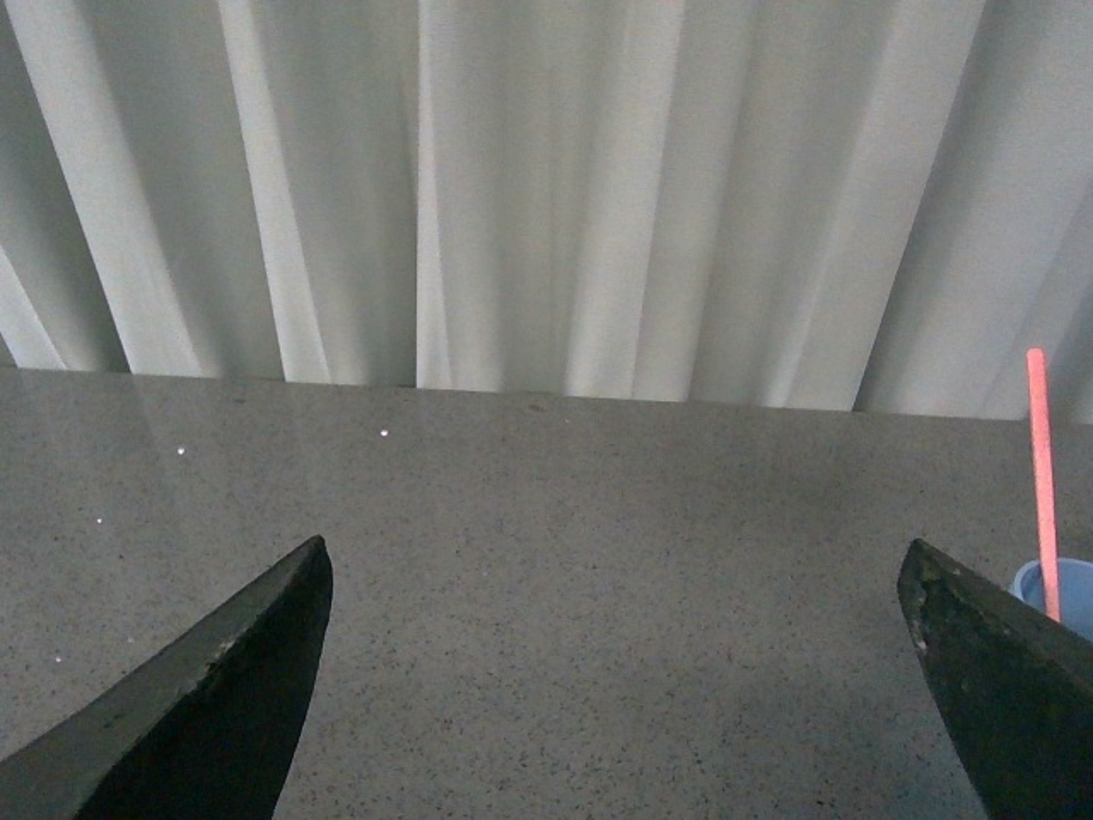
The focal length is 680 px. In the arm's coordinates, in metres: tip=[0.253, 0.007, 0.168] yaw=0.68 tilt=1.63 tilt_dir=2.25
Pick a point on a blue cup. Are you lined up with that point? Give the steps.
Blue cup: pixel (1076, 573)
Spot straight below the gripper: below the image
Gap right in the image ≈ 0.271 m
Gap up in the image ≈ 0.197 m
Image right, in the arm's axes = (cos(yaw), sin(yaw)) = (cos(0.68), sin(0.68)) = (0.778, 0.629)
Image up, in the arm's axes = (-sin(yaw), cos(yaw)) = (-0.629, 0.778)
Move = gap right · image right + gap up · image up = 0.271 · (0.778, 0.629) + 0.197 · (-0.629, 0.778) = (0.087, 0.324) m
Goal = tip + move = (0.253, 0.007) + (0.087, 0.324) = (0.340, 0.331) m
Distance to move = √(0.087² + 0.324²) = 0.335 m
Lined up (within 0.02 m)? 0.335 ≥ 0.02, so no
